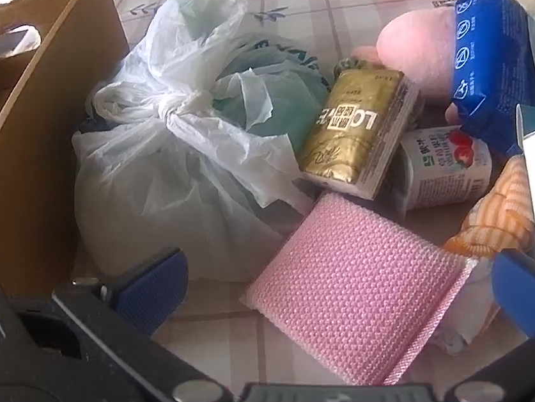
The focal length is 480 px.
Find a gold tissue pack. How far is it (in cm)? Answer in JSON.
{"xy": [358, 135], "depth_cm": 26.8}
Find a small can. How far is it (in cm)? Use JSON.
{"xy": [441, 167], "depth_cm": 28.8}
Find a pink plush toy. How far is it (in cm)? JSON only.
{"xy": [409, 45], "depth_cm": 36.1}
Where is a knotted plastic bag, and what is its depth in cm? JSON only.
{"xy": [192, 160], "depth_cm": 28.5}
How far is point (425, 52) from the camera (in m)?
0.354
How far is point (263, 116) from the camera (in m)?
0.288
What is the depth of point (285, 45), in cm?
37.0
